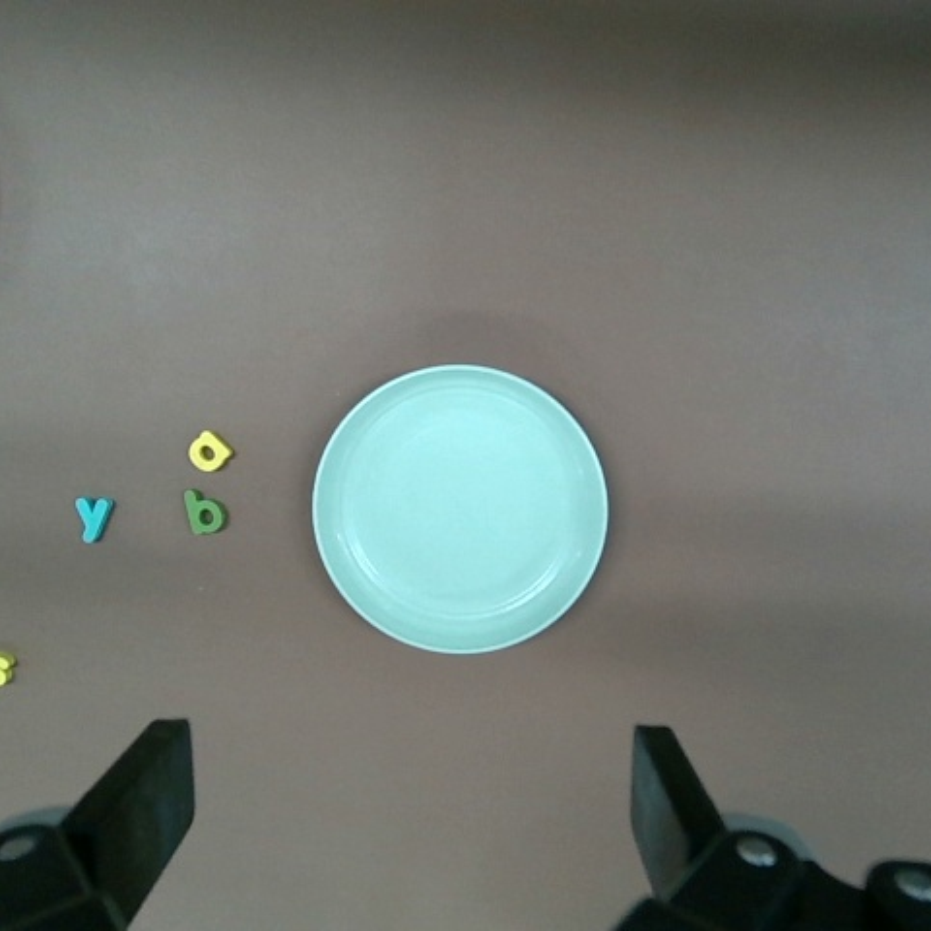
Sideways direction for the yellow holed letter at (x=208, y=450) to reach alignment with the gripper, in image terms: right.
The vertical direction in the image that takes the gripper away from the yellow holed letter at (x=208, y=450) is down.
When the dark green letter at (x=204, y=513) and the green plate at (x=460, y=507) are compared, the object closer to the robot's fingertips is the green plate.
